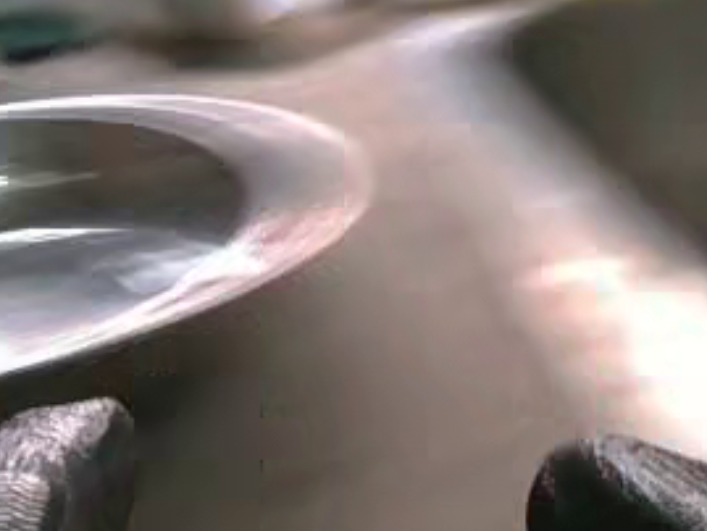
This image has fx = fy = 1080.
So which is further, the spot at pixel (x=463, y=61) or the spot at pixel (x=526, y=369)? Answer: Between the spot at pixel (x=526, y=369) and the spot at pixel (x=463, y=61), the one that lies farther from the camera is the spot at pixel (x=463, y=61).
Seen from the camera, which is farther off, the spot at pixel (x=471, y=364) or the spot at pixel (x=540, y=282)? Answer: Between the spot at pixel (x=540, y=282) and the spot at pixel (x=471, y=364), the one that lies farther from the camera is the spot at pixel (x=540, y=282).
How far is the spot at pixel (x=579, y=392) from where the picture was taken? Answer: The distance from the camera to the spot at pixel (x=579, y=392) is 19.8 centimetres.
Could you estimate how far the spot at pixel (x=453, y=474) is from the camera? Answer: The camera sees the spot at pixel (x=453, y=474) at a depth of 17.6 centimetres.
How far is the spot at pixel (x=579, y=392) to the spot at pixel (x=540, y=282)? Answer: The spot at pixel (x=579, y=392) and the spot at pixel (x=540, y=282) sit about 5.0 centimetres from each other.
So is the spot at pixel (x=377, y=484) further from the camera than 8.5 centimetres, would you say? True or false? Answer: true
